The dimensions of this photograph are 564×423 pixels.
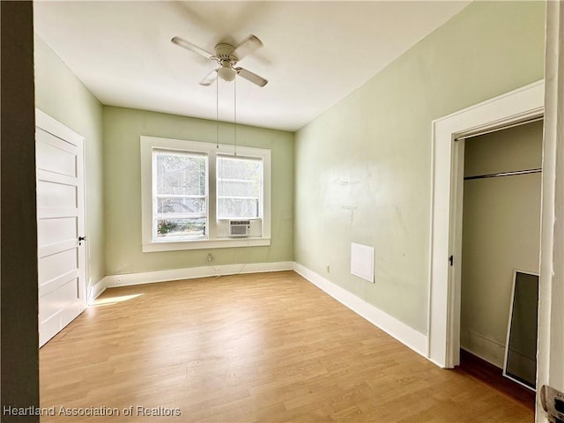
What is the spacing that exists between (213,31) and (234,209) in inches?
117

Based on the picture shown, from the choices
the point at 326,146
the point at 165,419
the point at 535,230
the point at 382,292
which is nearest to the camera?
the point at 165,419

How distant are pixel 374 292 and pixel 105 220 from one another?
4.05 m

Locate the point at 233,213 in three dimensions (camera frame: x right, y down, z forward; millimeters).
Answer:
(-941, 42, 4609)

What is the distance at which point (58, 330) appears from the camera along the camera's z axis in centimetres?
248

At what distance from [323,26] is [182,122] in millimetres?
2985

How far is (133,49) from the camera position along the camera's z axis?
235cm

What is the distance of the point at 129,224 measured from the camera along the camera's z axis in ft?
12.8

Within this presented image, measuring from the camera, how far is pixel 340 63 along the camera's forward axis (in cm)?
252

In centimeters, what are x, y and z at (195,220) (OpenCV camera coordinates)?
(-157, 17, 433)

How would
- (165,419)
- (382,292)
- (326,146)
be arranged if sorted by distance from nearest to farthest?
(165,419)
(382,292)
(326,146)

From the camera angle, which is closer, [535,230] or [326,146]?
[535,230]

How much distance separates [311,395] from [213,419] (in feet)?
2.19

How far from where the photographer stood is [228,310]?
3004 millimetres

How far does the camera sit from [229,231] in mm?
4520

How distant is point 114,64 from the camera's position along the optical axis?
2.61 m

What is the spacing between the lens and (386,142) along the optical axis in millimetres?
2592

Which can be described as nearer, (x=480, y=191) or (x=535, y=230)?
(x=535, y=230)

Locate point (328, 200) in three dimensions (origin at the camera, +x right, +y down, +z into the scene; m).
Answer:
(0.72, -0.17, 3.74)

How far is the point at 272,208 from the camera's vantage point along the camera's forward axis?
4.82 m

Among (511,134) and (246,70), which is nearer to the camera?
(511,134)

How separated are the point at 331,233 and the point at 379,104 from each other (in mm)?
1853

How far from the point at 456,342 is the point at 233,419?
1.86 m
